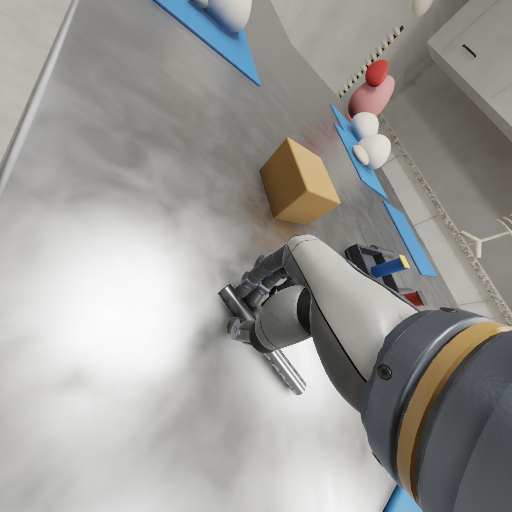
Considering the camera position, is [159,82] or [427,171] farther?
[427,171]

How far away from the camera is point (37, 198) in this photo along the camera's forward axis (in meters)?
0.136

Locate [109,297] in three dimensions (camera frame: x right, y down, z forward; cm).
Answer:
(-10.7, 3.0, 13.8)

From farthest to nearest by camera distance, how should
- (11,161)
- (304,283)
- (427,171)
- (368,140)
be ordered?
(427,171)
(368,140)
(11,161)
(304,283)

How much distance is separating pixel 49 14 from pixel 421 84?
543.3 cm

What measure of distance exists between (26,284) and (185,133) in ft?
0.776

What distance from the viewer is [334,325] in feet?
0.243

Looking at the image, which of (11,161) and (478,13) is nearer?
(11,161)

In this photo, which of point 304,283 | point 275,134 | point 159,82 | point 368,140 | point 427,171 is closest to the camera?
point 304,283

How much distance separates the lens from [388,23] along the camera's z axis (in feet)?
9.726

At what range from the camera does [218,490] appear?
0.132 meters

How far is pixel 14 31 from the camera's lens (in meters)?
1.029

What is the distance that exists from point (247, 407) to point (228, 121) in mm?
413

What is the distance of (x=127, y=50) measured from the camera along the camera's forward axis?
25.4cm

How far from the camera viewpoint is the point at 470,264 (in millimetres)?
2186

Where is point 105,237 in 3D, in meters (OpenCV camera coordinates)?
(-0.121, -0.015, 0.152)

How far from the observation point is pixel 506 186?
8.962 ft

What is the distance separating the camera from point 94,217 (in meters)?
0.153

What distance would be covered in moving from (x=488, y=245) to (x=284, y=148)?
13.966 ft

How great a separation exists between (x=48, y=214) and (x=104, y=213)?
32mm

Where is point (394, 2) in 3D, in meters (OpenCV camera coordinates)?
(2.035, -3.724, 2.770)

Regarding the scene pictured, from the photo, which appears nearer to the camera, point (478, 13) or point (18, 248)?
point (18, 248)

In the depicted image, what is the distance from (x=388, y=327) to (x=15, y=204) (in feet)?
0.742
